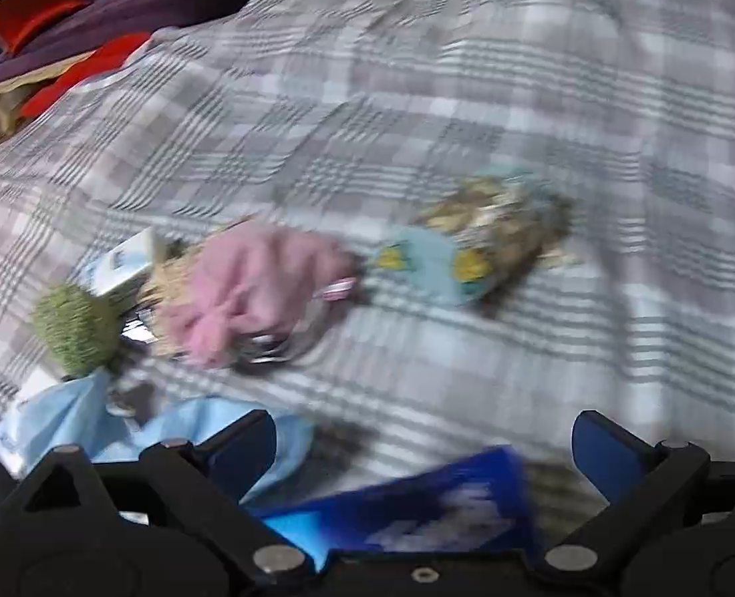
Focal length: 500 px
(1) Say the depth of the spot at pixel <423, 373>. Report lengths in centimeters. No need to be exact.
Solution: Approximately 26 cm
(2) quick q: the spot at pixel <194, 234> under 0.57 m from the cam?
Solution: Yes
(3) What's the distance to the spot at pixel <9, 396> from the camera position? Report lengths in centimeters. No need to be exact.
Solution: Approximately 32 cm
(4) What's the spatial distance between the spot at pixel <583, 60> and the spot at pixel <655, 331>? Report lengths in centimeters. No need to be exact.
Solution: Approximately 27 cm
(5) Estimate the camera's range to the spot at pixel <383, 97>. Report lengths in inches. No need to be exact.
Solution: Approximately 18 in
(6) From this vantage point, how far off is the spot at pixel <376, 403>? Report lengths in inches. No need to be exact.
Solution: Approximately 10 in
